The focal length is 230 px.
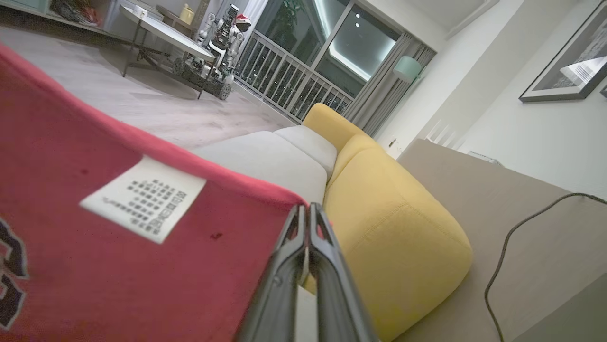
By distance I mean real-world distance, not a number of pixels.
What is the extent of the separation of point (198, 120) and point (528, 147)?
87.74 inches

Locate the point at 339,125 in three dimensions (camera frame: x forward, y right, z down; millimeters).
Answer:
(2838, 436, -781)

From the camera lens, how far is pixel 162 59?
108.79 inches

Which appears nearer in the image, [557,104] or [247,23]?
[557,104]

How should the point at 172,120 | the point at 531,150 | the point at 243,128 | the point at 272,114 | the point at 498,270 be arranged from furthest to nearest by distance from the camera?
1. the point at 272,114
2. the point at 243,128
3. the point at 172,120
4. the point at 531,150
5. the point at 498,270

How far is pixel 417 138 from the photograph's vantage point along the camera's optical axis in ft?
5.745

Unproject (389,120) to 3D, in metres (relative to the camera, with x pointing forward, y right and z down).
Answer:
(3.192, 1.173, -0.946)

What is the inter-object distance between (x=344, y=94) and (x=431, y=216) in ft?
11.712

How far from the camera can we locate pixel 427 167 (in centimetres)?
127.7

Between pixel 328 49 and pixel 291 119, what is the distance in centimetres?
124.3

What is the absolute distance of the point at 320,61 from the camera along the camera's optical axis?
376.5 cm

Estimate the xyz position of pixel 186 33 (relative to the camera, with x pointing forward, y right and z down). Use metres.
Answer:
(2.674, -1.375, -1.821)

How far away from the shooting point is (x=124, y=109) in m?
1.469

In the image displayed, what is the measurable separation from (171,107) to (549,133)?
2.403 meters

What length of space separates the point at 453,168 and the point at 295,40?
365.1 cm

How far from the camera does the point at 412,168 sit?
1468 mm

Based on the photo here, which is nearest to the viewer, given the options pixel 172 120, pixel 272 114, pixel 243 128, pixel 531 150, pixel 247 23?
pixel 531 150

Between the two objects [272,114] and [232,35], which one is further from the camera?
[272,114]

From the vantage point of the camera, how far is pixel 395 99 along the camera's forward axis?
11.456 ft

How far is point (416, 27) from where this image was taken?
318.5cm

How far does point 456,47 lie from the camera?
239.2 cm

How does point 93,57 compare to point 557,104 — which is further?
point 93,57

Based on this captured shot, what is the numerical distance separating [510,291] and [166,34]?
8.319ft
